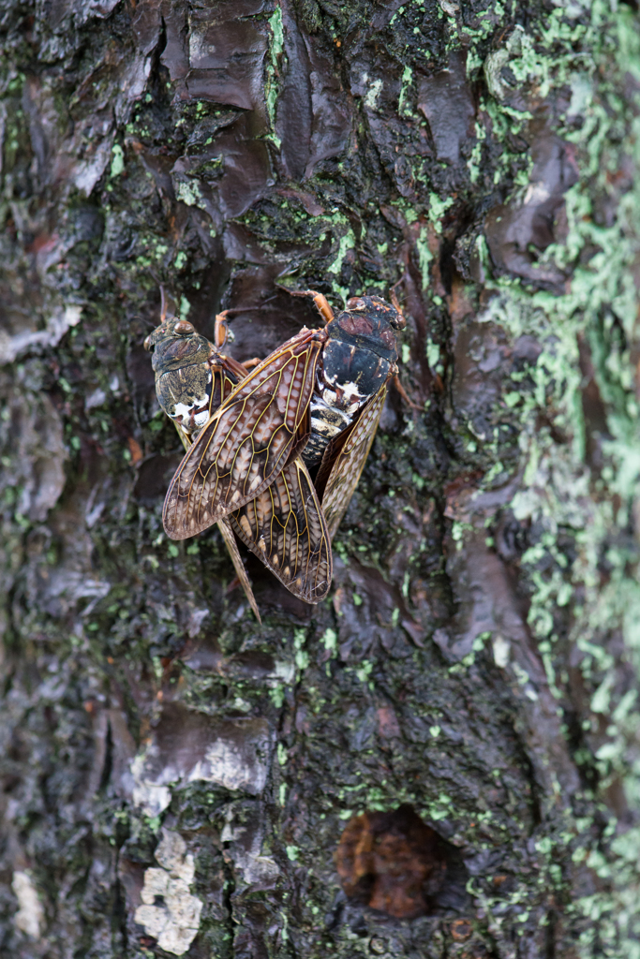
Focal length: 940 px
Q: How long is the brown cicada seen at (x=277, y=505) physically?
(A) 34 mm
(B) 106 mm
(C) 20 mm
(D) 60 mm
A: (D)
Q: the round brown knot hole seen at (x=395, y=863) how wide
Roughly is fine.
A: 23 mm
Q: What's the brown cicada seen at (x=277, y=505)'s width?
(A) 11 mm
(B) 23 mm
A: (B)
